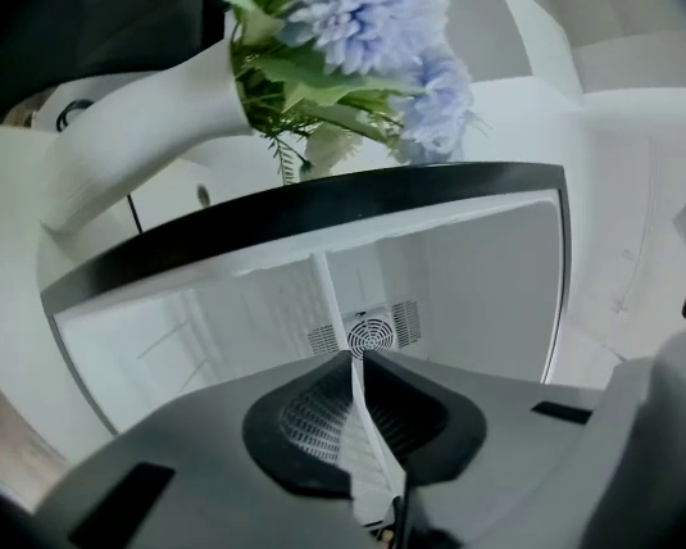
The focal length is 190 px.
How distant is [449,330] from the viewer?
289mm

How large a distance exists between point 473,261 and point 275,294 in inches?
10.64

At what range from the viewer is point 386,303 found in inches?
12.29

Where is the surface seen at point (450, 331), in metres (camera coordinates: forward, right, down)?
(0.287, 0.175, 0.097)

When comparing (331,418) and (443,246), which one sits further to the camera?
(443,246)

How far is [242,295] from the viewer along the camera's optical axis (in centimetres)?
26.7

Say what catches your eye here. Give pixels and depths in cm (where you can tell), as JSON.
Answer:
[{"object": "shelf", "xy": [363, 426]}, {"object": "round fan vent", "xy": [369, 336], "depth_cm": 31.7}]

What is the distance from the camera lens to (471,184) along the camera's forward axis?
81 mm

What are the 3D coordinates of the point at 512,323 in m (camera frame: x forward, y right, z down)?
(0.167, 0.183, 0.058)

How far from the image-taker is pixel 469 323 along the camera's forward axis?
23.7 cm

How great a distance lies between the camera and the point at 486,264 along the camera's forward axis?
0.184 metres

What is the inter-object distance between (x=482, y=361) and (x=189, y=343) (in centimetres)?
40.8

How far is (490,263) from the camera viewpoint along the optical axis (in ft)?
0.582

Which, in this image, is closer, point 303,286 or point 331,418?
point 331,418

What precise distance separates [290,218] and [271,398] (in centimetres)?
7.0

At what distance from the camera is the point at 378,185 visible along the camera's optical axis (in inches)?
2.94

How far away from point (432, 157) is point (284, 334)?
297mm

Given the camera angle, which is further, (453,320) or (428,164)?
(453,320)
